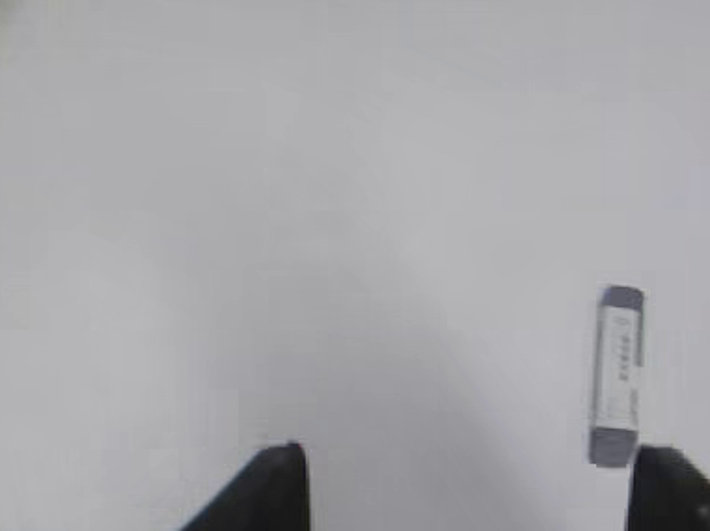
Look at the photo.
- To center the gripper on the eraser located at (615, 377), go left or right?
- Right.
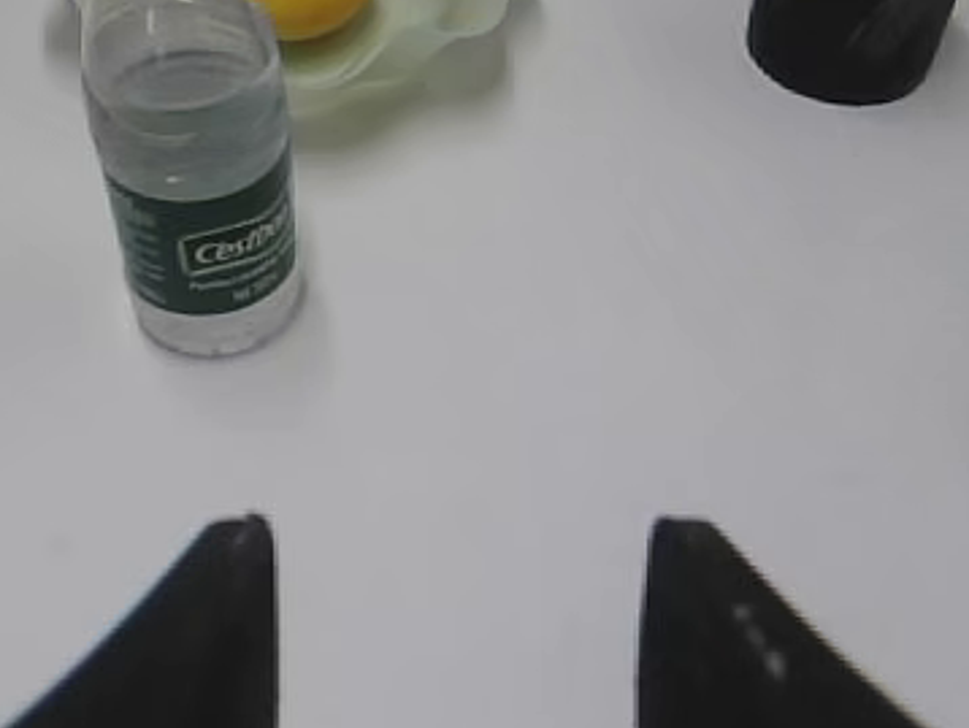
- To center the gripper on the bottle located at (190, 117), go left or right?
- Left.
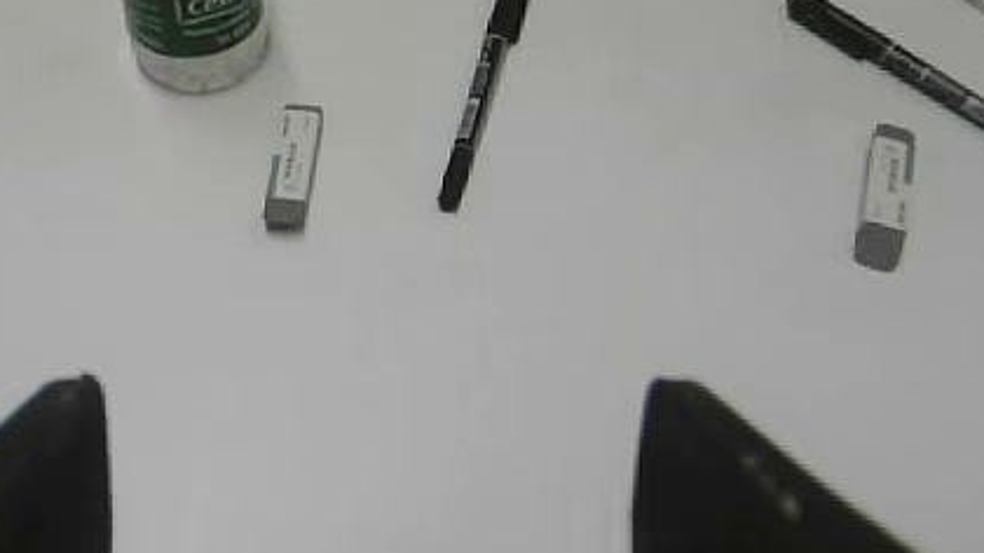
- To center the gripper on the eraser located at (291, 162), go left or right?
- Left.
